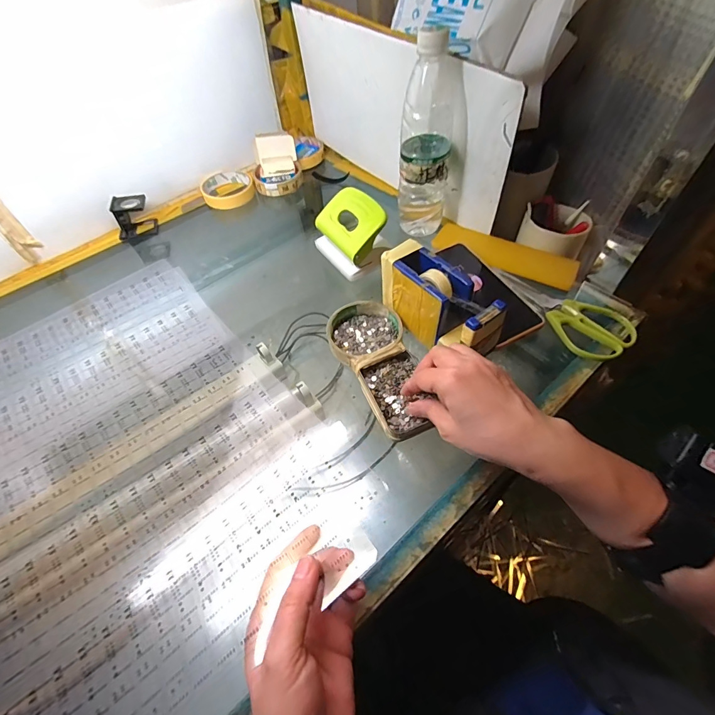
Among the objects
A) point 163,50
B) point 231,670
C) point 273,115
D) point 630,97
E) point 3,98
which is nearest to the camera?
point 231,670

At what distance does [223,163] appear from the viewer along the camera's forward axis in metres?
0.668

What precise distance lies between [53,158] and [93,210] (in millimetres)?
77

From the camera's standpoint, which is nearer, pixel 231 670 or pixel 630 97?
pixel 231 670

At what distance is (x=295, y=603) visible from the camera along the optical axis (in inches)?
9.27

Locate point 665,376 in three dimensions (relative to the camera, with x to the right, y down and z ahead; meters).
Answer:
(1.272, 0.077, 1.570)

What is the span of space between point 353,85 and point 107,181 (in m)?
0.402

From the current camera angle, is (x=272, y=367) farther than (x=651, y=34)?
Yes

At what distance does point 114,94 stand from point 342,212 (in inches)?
15.15

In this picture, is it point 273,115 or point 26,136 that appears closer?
point 26,136

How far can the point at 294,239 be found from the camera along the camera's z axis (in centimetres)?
82.5

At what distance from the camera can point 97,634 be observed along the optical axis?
0.283 meters

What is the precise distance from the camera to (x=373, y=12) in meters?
0.701

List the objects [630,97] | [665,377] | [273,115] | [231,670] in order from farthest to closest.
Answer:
[665,377], [273,115], [630,97], [231,670]

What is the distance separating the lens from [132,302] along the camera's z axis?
19.90 inches

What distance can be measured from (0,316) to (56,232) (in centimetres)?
14.7

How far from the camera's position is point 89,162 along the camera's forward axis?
0.555 meters

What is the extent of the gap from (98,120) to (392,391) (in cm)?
57.8

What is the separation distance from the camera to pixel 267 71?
25.08 inches

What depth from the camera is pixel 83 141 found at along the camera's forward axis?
544 mm

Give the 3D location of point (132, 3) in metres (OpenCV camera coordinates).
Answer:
(-0.354, -0.556, 0.596)

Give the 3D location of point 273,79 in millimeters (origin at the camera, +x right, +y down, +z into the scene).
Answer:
(-147, -488, 666)

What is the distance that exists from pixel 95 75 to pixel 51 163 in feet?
0.452
